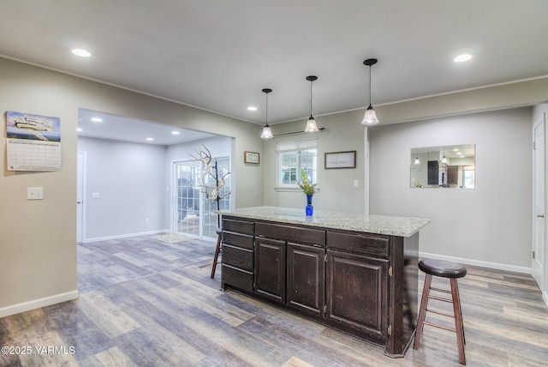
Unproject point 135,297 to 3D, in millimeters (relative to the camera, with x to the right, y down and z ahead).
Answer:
(-1587, 1312, 3145)

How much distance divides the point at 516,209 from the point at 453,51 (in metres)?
2.82

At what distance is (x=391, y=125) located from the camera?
190 inches

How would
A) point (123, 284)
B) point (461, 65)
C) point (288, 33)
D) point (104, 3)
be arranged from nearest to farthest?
point (104, 3) < point (288, 33) < point (461, 65) < point (123, 284)

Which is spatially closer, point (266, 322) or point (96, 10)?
point (96, 10)

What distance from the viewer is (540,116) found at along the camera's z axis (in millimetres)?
3262

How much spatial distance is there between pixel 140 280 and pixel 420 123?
4927mm

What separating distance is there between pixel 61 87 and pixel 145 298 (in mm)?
2513

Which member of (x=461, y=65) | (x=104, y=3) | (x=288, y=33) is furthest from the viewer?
(x=461, y=65)

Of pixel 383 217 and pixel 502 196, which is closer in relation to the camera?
pixel 383 217

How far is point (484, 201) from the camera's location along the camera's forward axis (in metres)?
4.13

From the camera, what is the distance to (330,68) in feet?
9.57

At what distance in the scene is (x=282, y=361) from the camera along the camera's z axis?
201cm

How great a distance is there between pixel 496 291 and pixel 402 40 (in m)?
3.08

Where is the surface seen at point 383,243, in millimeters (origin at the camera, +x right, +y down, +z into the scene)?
(830, 459, 2082)

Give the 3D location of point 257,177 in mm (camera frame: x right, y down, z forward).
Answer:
(-339, -113, 5559)

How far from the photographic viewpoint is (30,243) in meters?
2.81

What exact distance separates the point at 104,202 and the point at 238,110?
4268 mm

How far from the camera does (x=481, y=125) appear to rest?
163 inches

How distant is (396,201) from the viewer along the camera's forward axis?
479cm

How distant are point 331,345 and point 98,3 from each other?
304cm

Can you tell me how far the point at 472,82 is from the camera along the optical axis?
10.7ft
